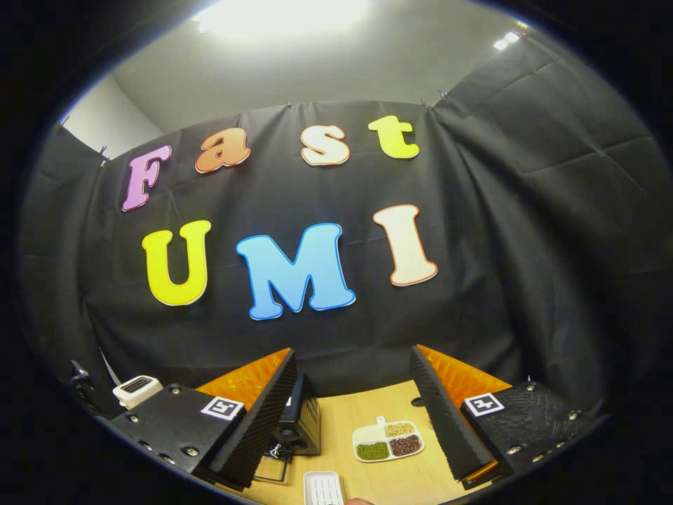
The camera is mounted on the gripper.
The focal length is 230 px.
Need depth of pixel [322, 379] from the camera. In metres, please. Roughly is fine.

0.61m

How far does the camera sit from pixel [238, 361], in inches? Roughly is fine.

24in

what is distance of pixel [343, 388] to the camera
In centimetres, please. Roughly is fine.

60cm

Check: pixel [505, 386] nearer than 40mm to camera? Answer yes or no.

no

